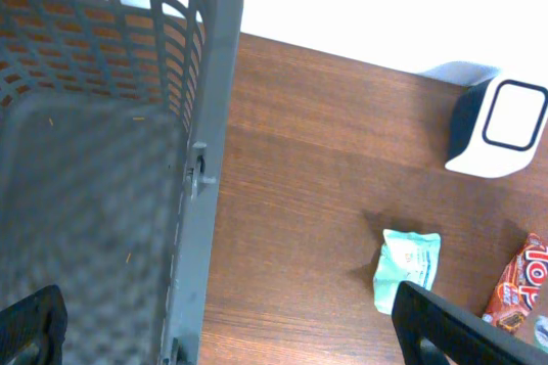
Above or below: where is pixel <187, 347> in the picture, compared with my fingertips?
below

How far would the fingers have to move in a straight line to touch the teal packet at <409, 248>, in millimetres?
419 millimetres

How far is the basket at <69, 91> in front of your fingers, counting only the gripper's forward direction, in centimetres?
37.3 centimetres

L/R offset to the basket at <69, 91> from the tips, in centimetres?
left by 21.5 centimetres

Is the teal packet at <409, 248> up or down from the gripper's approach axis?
down

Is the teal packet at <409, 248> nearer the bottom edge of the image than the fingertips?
no

